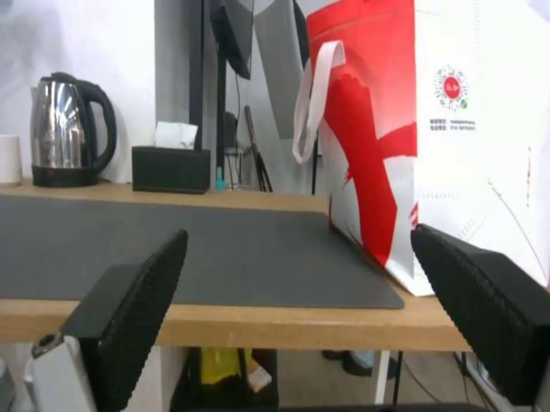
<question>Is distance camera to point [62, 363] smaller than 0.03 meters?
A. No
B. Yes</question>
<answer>A.</answer>
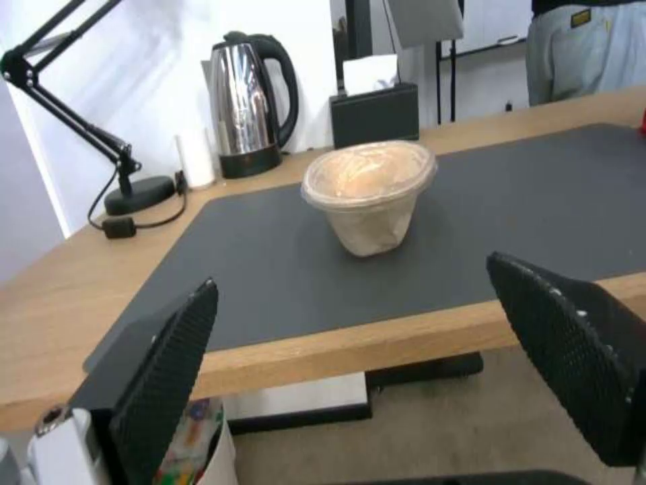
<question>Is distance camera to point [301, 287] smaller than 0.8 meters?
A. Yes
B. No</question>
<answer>A.</answer>
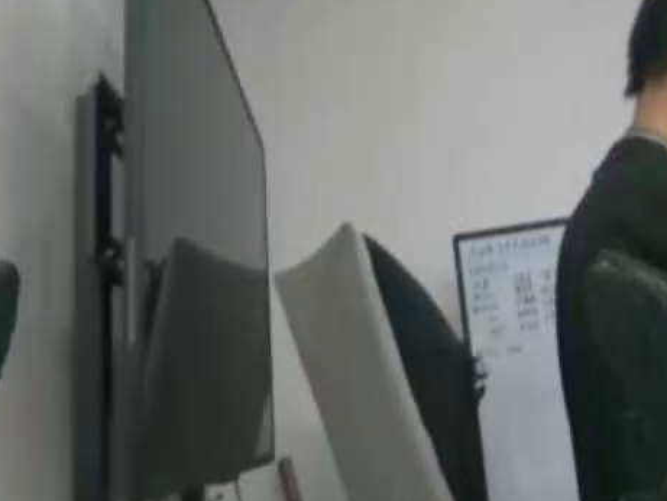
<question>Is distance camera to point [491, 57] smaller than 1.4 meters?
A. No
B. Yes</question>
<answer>A.</answer>
